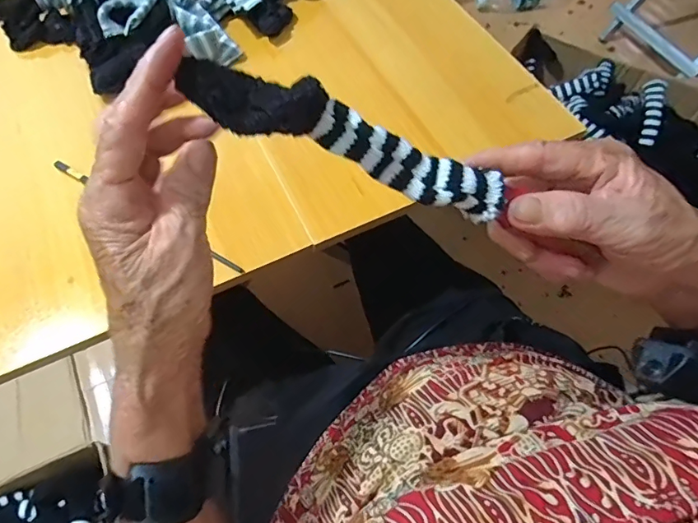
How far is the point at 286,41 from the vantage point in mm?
565

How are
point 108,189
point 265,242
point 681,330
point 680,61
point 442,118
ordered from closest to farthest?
point 108,189, point 681,330, point 265,242, point 442,118, point 680,61

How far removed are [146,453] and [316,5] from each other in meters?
0.554

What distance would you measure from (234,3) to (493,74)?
0.988 feet

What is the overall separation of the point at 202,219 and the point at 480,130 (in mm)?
354

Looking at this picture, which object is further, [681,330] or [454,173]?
[681,330]

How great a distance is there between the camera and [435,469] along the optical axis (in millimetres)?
273

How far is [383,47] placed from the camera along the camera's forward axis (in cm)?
54.7

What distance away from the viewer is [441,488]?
0.811 ft

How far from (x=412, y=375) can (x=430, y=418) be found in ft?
0.158

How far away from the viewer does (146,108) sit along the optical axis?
19.8cm

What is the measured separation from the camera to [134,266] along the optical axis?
0.671 ft

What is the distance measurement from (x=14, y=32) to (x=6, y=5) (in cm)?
3.2

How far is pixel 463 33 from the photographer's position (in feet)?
1.816

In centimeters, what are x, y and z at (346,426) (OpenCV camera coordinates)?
(-0.2, 11.8, 34.1)

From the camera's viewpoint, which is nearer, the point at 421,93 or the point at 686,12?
the point at 421,93

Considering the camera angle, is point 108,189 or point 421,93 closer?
point 108,189

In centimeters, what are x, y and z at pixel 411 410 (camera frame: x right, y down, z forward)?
(3.9, 9.6, 31.1)

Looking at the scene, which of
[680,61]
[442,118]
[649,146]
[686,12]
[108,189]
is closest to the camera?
[108,189]

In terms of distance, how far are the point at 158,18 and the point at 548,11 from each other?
1.204 meters

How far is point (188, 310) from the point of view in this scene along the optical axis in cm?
21.8

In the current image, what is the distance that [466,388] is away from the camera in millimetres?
315

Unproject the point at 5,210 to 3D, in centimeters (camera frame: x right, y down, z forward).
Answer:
(-33.8, -5.0, 43.8)
